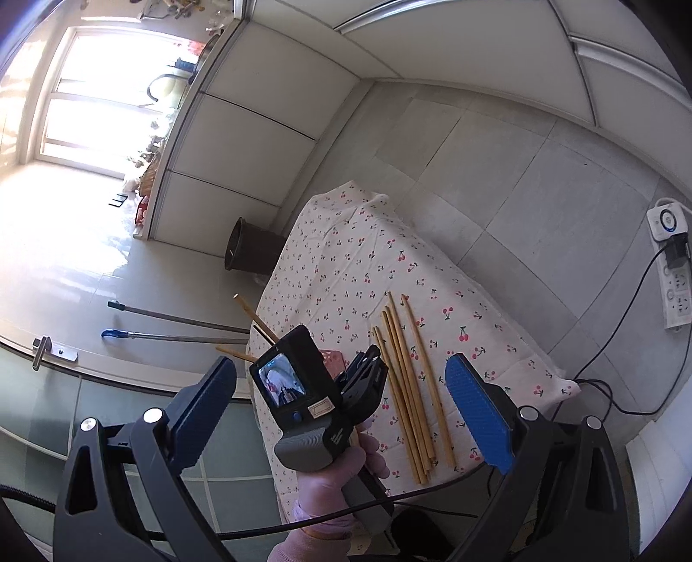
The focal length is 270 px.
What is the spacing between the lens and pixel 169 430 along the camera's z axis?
0.06 meters

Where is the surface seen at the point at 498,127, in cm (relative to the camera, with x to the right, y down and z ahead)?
(41.5, -42.0, 52.3)

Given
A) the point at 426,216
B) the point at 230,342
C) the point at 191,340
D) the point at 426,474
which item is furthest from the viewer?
the point at 230,342

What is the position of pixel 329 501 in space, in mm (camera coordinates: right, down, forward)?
(-11, 183, 172)

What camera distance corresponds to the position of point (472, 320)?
275 millimetres

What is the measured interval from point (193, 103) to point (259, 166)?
47.4cm

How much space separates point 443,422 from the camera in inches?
10.44

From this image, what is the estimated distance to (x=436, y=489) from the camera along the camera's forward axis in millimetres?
243

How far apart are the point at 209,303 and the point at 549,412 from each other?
1229 mm

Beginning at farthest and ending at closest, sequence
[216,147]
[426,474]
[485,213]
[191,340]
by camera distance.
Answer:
1. [216,147]
2. [191,340]
3. [485,213]
4. [426,474]

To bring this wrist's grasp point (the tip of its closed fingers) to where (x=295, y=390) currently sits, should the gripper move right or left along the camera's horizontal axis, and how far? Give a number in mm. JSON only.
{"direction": "left", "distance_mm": 41}

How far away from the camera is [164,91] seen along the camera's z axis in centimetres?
93.8

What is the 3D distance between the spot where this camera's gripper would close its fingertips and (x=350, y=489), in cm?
16.2

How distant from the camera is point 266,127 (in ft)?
3.43

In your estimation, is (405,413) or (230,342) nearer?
(405,413)

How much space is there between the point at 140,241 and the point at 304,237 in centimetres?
108.1

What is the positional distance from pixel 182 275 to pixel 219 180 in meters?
0.49

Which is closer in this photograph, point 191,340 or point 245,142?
point 191,340

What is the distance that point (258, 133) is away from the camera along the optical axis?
1.05 m

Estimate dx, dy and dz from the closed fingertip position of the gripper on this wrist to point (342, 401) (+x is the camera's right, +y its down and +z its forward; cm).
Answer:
(0.0, 6.2, 8.4)

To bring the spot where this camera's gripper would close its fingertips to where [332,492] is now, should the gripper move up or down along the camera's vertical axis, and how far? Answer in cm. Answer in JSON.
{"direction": "down", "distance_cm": 13.6}

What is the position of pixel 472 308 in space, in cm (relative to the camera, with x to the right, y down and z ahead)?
(15.2, 2.6, 28.5)

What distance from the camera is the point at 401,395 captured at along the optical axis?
325mm

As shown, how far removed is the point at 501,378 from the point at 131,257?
142.9cm

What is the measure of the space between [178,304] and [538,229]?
1.25 meters

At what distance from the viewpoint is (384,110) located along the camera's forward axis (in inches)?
37.44

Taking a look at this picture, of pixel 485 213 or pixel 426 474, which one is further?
pixel 485 213
